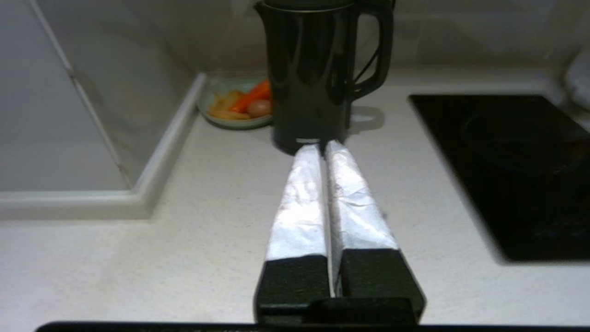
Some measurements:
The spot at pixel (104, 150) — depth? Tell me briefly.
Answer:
14.4 inches, roughly.
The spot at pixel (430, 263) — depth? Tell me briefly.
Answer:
14.5 inches, roughly.
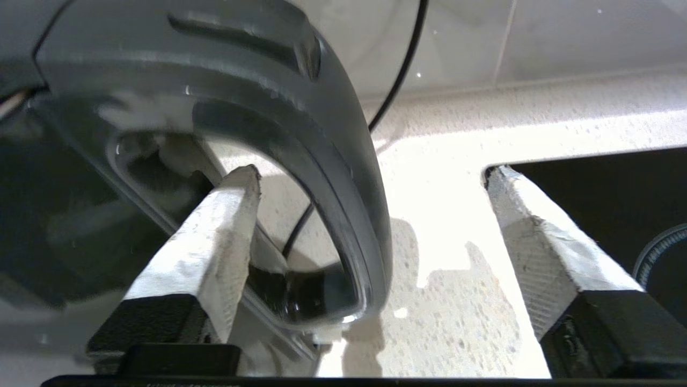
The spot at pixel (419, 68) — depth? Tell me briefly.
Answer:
12.9 inches, roughly.
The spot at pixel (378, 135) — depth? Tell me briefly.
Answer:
14.4 inches, roughly.
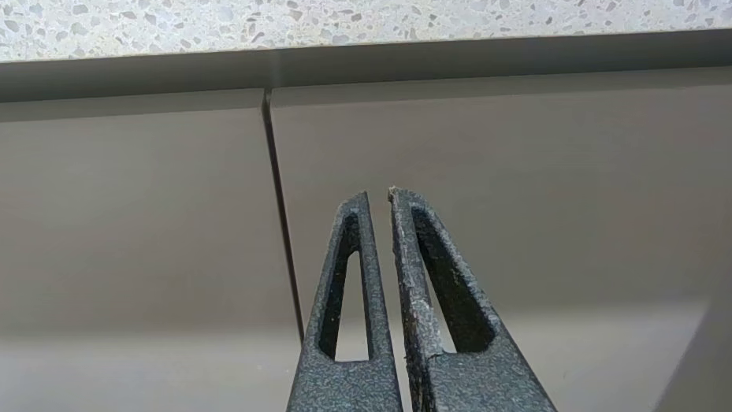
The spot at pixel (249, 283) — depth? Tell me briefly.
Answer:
12.2 inches, roughly.
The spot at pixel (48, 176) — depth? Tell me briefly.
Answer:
10.0 inches, roughly.
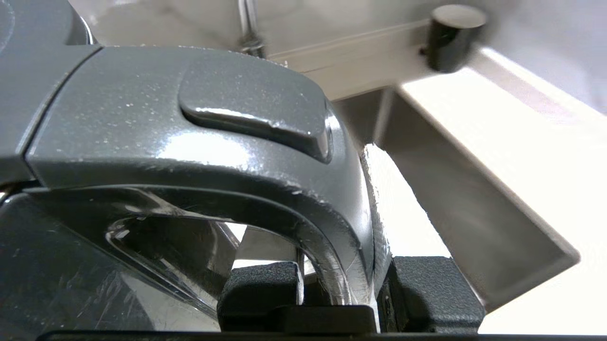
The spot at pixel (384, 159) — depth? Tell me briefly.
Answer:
4.3 inches, roughly.
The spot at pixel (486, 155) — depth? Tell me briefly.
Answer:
18.4 inches, roughly.
